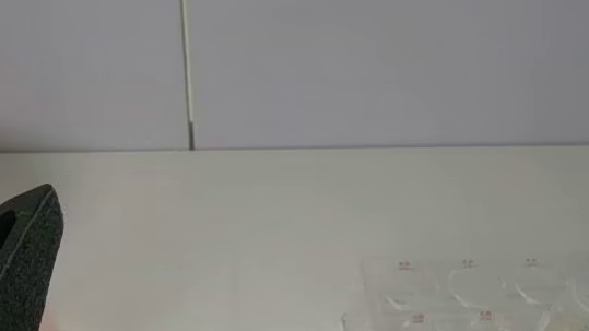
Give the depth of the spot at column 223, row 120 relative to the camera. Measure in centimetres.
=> 55.3 centimetres.
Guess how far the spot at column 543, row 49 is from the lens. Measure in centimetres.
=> 53.2 centimetres.
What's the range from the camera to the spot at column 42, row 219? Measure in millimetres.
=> 107 millimetres.
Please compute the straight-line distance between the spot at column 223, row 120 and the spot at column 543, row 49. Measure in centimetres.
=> 24.6 centimetres.
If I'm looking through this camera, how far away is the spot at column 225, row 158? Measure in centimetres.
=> 56.5 centimetres.
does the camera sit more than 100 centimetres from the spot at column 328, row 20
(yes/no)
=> No.
